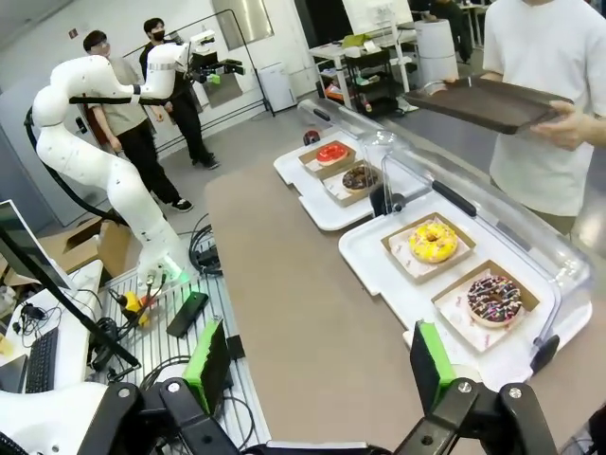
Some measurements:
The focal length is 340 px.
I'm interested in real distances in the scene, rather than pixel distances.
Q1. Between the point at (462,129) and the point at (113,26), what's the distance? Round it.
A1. 3.7 m

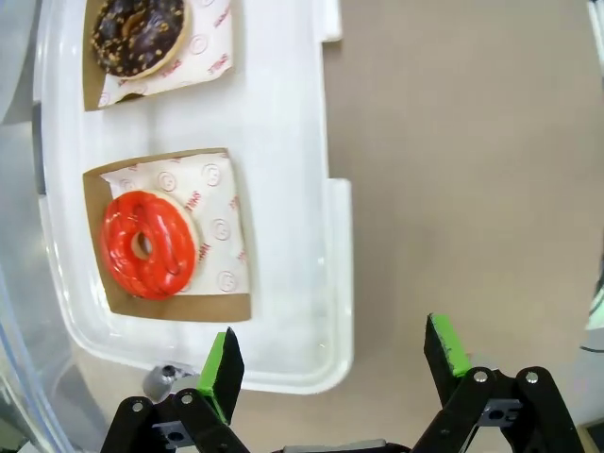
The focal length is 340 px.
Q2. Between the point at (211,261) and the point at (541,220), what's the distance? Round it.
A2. 0.3 m

